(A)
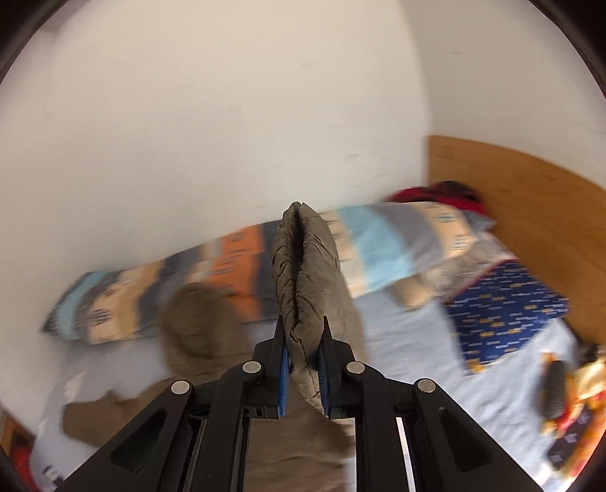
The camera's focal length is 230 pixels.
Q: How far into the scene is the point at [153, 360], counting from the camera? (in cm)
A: ~57.7 cm
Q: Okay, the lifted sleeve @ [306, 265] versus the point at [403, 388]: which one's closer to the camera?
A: the point at [403, 388]
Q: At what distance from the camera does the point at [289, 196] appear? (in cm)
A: ~99.4 cm
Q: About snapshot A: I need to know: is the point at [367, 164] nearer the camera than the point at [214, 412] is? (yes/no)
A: no
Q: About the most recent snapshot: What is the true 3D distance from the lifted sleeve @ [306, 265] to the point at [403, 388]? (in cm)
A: ~7.6 cm
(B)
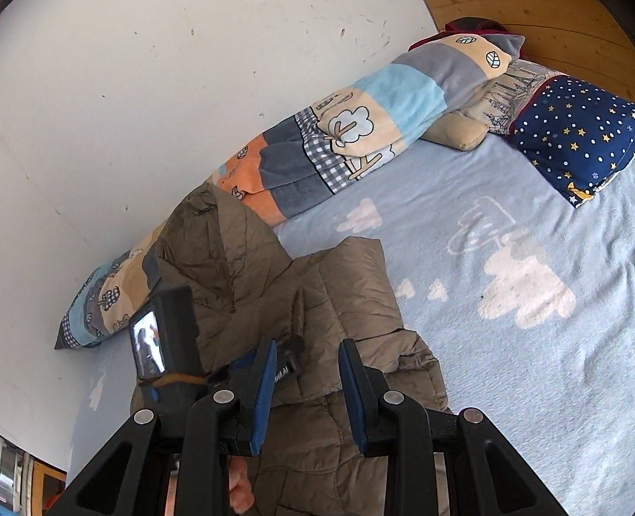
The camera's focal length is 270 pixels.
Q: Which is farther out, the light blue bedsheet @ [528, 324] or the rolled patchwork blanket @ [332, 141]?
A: the rolled patchwork blanket
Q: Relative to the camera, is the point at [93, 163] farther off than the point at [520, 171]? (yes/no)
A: yes
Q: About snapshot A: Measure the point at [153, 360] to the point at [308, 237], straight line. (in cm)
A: ~71.6 cm
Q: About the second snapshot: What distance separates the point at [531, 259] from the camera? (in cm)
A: ~25.6 cm
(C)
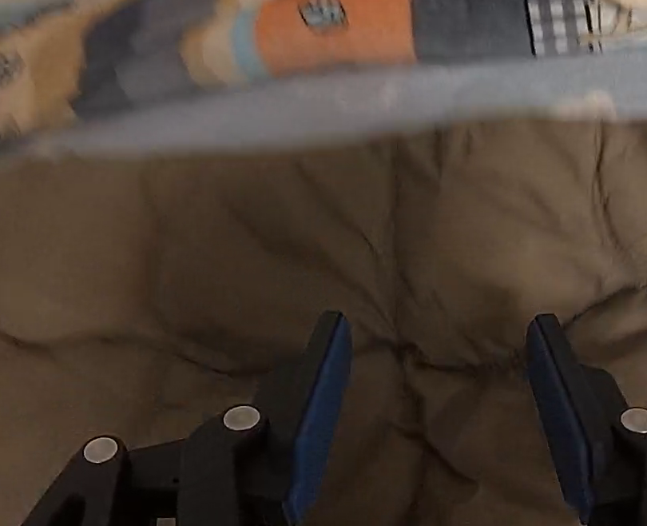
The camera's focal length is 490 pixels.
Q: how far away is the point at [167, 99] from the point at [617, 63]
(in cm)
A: ~52.0 cm
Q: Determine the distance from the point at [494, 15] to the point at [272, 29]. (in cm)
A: ~23.2 cm
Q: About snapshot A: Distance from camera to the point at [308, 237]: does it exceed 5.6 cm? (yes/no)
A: yes
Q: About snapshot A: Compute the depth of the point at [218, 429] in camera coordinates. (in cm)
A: ~4.9 cm
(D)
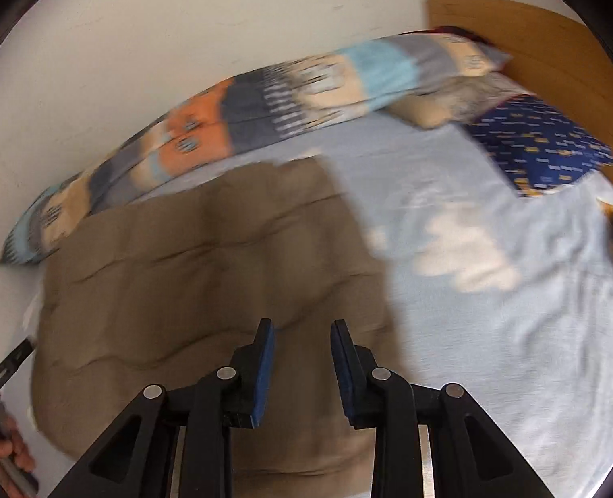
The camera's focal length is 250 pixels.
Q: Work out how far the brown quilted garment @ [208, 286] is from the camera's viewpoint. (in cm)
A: ~17.9 cm
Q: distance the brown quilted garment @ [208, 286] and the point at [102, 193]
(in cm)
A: ~59.3 cm
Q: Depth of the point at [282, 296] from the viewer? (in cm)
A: ~17.2 cm
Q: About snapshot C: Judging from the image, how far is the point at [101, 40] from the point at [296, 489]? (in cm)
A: ~65.3 cm
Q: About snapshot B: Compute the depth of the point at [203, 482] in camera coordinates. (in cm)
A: ~3.9 cm
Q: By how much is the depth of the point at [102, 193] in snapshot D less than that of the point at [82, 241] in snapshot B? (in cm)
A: 49.7 cm
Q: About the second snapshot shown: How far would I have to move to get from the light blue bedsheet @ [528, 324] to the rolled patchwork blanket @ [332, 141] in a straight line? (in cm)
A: ~47.5 cm
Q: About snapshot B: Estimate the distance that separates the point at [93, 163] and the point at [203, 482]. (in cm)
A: ~128.3 cm
